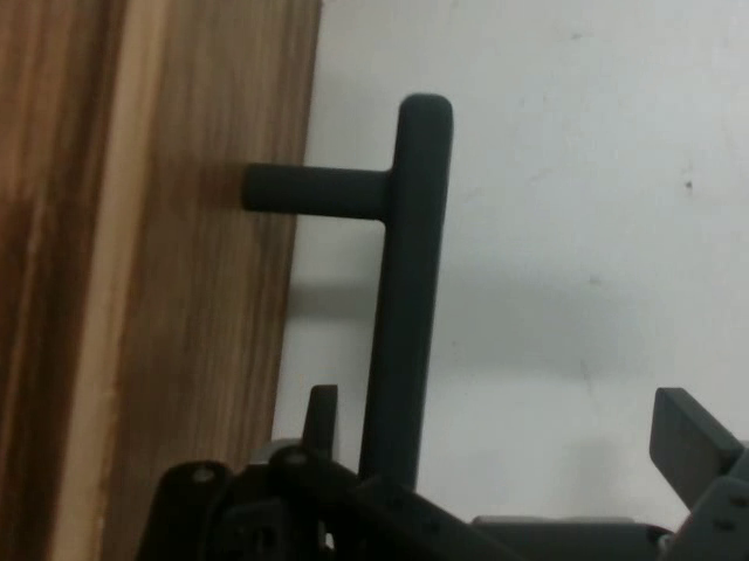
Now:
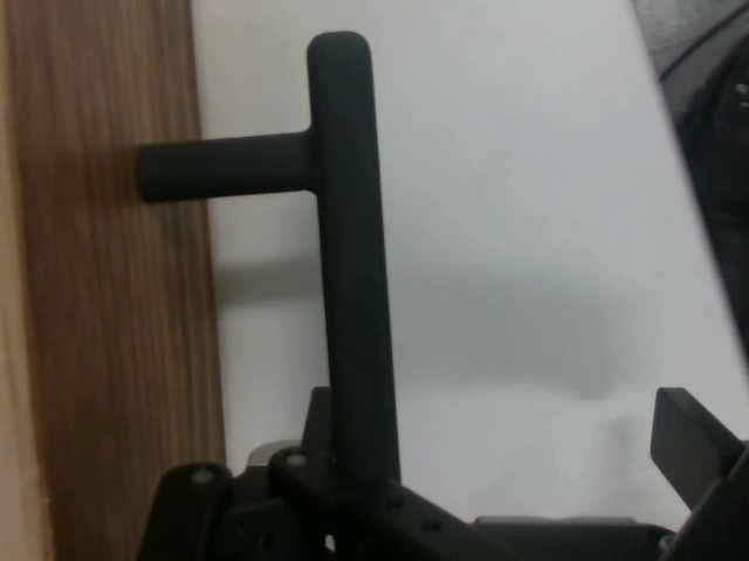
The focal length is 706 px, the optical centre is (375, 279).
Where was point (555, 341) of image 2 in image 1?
out of view
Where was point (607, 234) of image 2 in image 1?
out of view
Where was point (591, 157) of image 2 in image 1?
out of view
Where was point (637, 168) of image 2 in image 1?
out of view
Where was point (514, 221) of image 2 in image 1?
out of view
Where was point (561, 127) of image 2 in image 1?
out of view
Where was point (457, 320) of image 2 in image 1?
out of view
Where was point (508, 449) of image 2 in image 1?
out of view
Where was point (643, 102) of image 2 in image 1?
out of view
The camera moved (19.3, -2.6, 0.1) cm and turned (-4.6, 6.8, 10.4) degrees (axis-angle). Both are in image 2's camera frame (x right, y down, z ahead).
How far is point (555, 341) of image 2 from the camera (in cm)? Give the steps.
Match in image 1: out of view, so can't triangulate
Estimated depth ≈ 22.6 cm
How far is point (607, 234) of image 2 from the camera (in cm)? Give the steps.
Match in image 1: out of view, so can't triangulate
Estimated depth ≈ 22.3 cm
